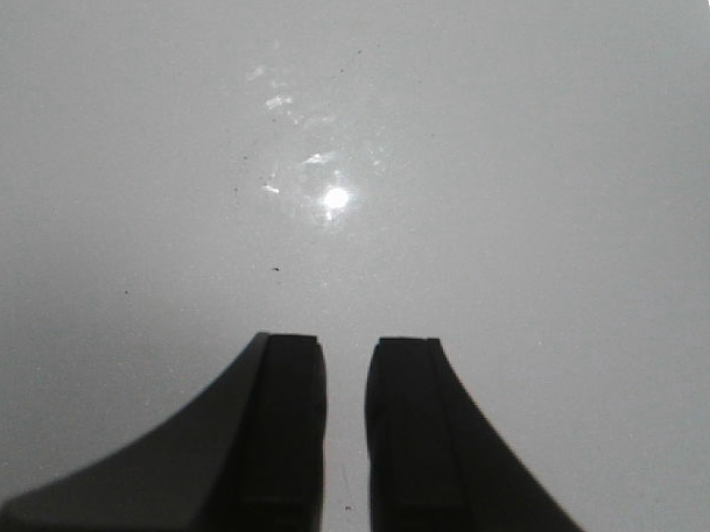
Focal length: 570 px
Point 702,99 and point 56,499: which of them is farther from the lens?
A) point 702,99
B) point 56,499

A

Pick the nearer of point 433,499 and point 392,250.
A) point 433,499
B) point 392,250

A

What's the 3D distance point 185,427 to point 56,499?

20 mm

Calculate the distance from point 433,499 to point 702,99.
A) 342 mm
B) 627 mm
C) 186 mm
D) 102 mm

A

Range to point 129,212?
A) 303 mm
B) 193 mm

A

